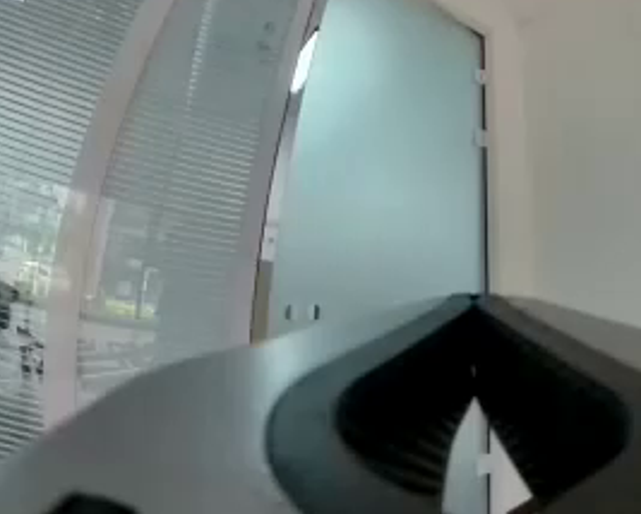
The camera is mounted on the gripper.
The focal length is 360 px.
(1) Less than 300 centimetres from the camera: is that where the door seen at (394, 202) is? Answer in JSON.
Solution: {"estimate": true}
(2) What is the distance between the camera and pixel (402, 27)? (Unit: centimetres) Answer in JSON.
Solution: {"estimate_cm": 135.1}
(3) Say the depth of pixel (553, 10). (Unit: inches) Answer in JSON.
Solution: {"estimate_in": 55.5}
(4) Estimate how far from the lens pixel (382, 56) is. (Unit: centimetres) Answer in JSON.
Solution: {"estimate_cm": 131.7}
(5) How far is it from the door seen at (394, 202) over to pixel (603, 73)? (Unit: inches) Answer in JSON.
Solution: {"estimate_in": 47.0}
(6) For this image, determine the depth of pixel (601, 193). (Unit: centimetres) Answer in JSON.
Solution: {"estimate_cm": 123.2}
